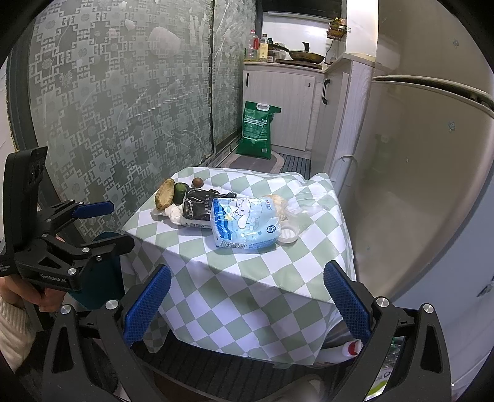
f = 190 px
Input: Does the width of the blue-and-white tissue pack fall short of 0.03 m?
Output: No.
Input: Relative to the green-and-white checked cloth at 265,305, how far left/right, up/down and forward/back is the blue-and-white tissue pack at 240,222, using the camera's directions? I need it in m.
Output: 0.026 m to the left / 0.084 m up / 0.038 m forward.
